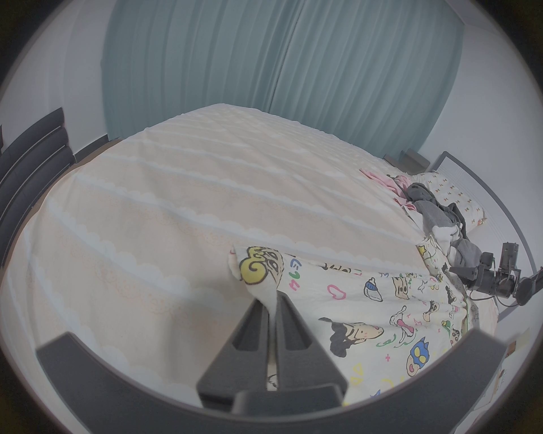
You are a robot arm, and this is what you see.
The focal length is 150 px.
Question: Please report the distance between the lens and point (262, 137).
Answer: 39.8 cm

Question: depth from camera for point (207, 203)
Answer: 17.0 cm

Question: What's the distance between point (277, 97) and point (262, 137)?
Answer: 82.9 cm

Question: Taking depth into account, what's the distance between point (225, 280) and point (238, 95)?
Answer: 125.4 cm

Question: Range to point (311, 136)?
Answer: 63.2 cm

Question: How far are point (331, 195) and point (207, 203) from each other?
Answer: 21.7 cm

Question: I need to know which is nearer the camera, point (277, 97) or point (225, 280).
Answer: Point (225, 280)

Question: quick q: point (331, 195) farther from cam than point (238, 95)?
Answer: No

